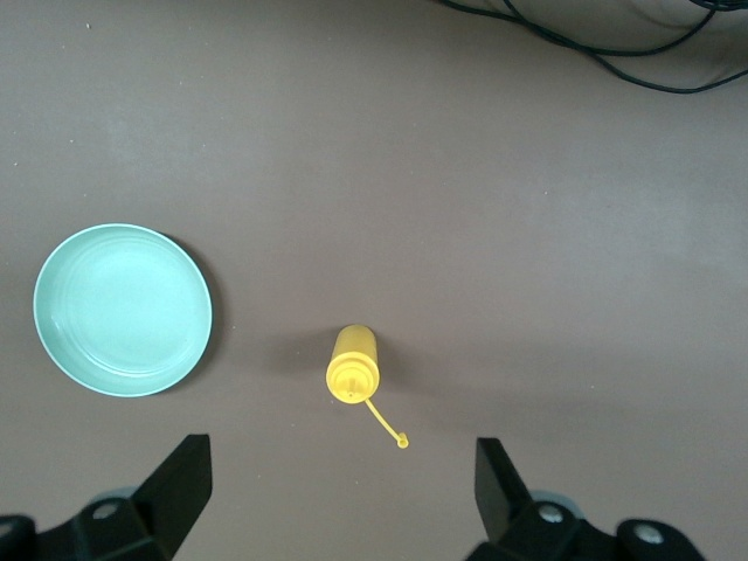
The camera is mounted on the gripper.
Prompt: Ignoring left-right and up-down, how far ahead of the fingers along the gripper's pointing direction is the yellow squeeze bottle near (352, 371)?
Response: Roughly 22.5 cm.

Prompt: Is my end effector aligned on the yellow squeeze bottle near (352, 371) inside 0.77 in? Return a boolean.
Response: false

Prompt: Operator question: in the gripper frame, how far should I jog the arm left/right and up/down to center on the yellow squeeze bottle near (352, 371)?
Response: Left: 0.8 cm; down: 4.3 cm.

